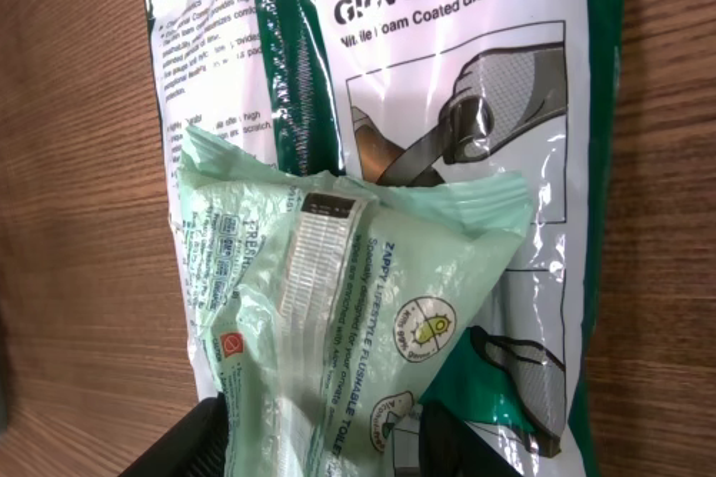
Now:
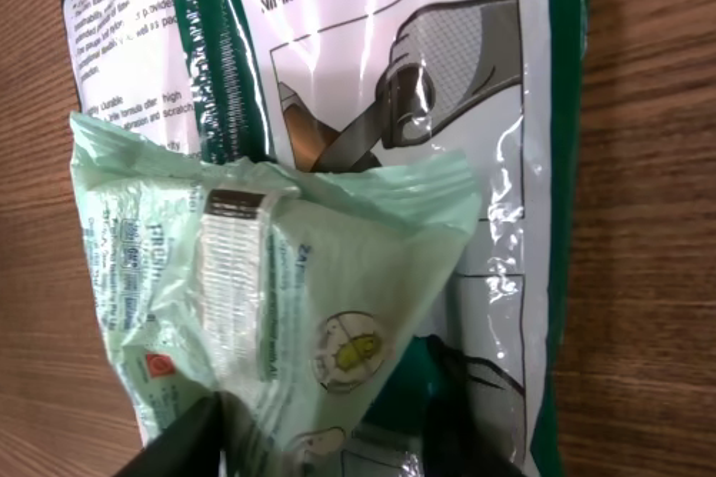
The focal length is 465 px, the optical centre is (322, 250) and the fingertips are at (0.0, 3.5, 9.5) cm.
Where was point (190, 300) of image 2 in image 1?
[276, 284]
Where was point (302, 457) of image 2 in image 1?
[385, 417]
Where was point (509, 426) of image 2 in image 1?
[552, 398]
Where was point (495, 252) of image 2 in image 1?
[540, 251]
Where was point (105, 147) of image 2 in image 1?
[207, 155]
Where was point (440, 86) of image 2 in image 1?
[498, 114]
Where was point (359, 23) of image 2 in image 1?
[427, 61]
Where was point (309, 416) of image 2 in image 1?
[385, 383]
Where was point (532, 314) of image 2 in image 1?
[571, 304]
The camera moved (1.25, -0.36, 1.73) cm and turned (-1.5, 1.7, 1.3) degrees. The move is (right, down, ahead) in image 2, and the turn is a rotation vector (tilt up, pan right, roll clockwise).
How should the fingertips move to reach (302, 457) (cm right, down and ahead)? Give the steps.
In image 1: (385, 417)
Lens distortion: small
Corrected for the turn = (385, 417) rotated by (1.5, -1.7, -1.3) degrees = (374, 402)
Parallax in x = 374 − 302 = 72 px
Pixels from centre = 374 − 322 = 52 px
Depth = (focal length × move right − pixels from centre × move ahead) ÷ parallax = (465 × 1.25 − 52 × 1.73) ÷ 72 = (581.25 − 89.96) ÷ 72 = 491.29 ÷ 72 = 6.8 cm
Right of the camera = (x − centre x) × depth ÷ focal length = (302 − 322) × 6.8 ÷ 465 = -0.3 cm
Down from the camera = (y − centre y) × depth ÷ focal length = (457 − 250) × 6.8 ÷ 465 = 3.0 cm
From the fingertips = (right, down, depth) − fingertips = (-0.3, 3.0, 6.8) − (0.0, 3.5, 9.5) = (-0.3, -0.5, -2.7) cm
Between the fingers? maybe
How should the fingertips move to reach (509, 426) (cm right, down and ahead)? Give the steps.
In image 1: (552, 398)
Lens distortion: small
Corrected for the turn = (552, 398) rotated by (1.5, -1.7, -1.3) degrees = (536, 378)
Parallax in y = 378 − 426 = -48 px
Pixels from centre = 378 − 250 = 128 px
Depth = (focal length × move down − pixels from centre × move ahead) ÷ parallax = (465 × (-0.36) − 128 × 1.73) ÷ (-48) = (-167.4 − 221.44) ÷ (-48) = -388.84 ÷ (-48) = 8.1 cm
Right of the camera = (x − centre x) × depth ÷ focal length = (509 − 322) × 8.1 ÷ 465 = 3.3 cm
Down from the camera = (y − centre y) × depth ÷ focal length = (426 − 250) × 8.1 ÷ 465 = 3.1 cm
From the fingertips = (right, down, depth) − fingertips = (3.3, 3.1, 8.1) − (0.0, 3.5, 9.5) = (3.3, -0.4, -1.4) cm
Between the fingers? maybe
